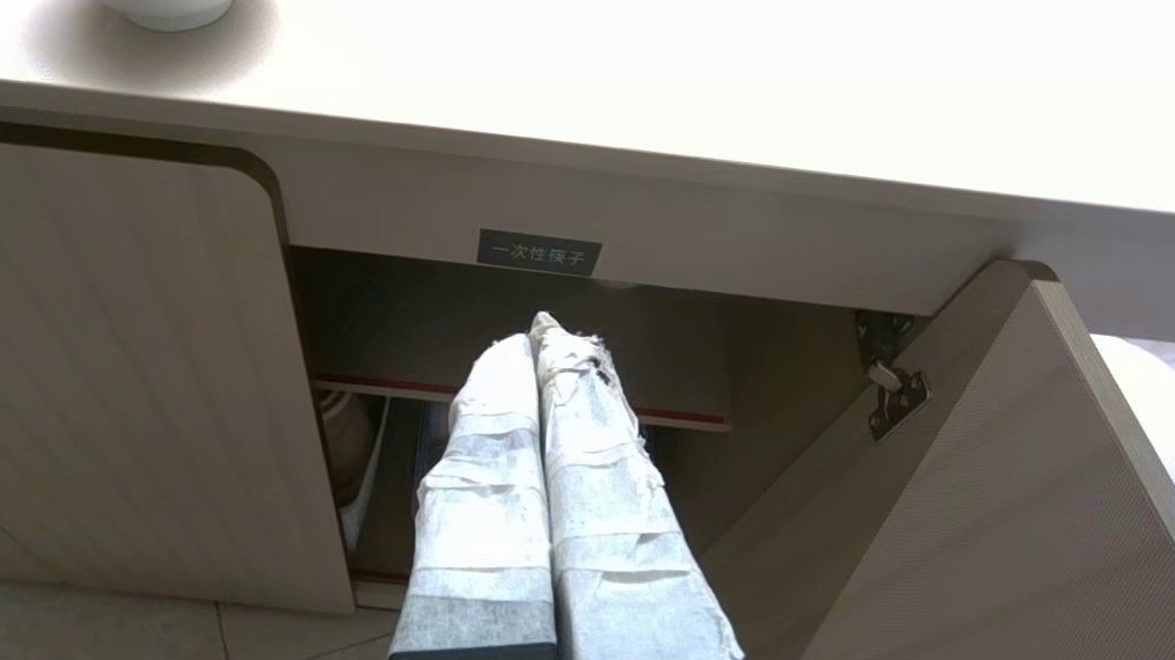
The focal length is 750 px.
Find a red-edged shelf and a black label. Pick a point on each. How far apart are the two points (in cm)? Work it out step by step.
Red-edged shelf: pixel (392, 389), depth: about 76.5 cm
Black label: pixel (540, 251), depth: about 42.5 cm
Offset in the image plane: about 14.5 cm
Depth offset = 76.5 - 42.5 = 34.0 cm
Distance = sqrt(offset in the image plane^2 + depth offset^2) = sqrt(14.5^2 + 34.0^2) = 37.0 cm
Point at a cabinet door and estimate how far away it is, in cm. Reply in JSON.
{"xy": [983, 552], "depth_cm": 41.4}
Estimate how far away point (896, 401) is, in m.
0.485
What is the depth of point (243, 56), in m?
0.352
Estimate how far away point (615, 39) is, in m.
0.385
